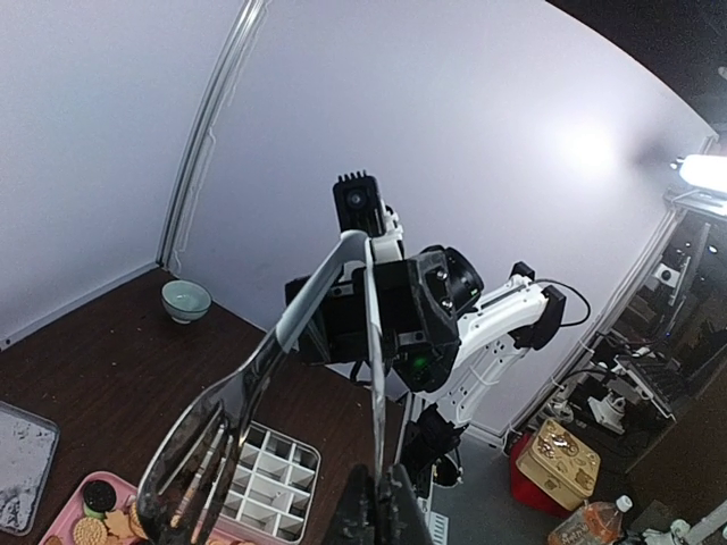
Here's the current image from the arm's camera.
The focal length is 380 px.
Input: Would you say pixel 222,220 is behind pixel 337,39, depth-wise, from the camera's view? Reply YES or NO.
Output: YES
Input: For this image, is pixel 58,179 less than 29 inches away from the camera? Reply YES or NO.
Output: YES
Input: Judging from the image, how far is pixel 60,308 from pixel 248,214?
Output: 18.7 inches
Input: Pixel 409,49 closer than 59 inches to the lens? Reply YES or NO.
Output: YES
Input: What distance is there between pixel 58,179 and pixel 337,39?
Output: 23.7 inches
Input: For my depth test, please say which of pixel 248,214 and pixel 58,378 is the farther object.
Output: pixel 248,214
